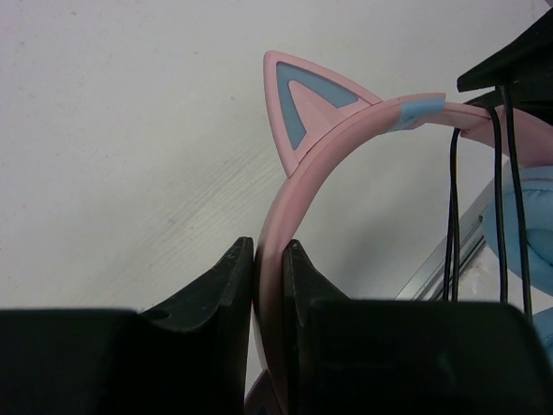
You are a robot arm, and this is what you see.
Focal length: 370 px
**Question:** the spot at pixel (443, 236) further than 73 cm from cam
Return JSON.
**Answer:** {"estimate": false}

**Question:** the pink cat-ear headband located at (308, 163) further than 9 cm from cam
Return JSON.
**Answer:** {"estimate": true}

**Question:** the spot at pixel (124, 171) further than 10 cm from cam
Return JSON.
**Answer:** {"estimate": true}

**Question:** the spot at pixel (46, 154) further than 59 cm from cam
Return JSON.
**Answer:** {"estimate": false}

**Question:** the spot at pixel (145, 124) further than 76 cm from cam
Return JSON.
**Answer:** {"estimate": false}

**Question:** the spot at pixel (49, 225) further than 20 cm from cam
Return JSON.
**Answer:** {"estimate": true}

